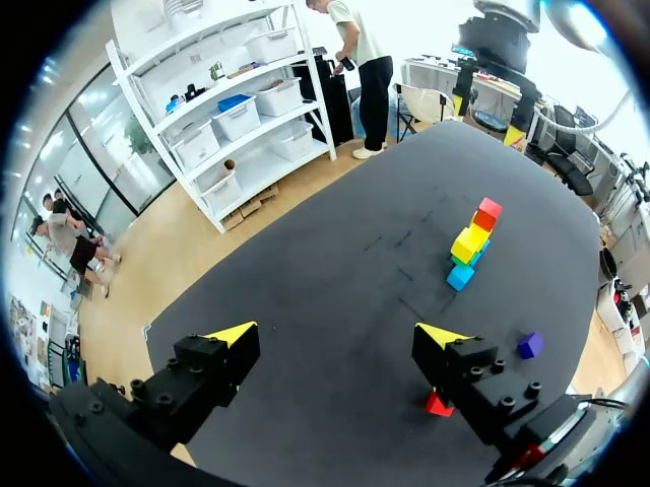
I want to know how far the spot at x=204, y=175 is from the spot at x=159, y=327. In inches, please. ~52.8 inches
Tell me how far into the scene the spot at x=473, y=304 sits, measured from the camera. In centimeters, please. ~27.5 centimeters
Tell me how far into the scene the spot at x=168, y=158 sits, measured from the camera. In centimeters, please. ~89.2 centimeters
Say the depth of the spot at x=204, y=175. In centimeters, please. ~130.5 centimeters
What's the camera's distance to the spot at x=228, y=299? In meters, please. ~0.351 meters
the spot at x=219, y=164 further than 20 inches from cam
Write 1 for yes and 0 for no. 1
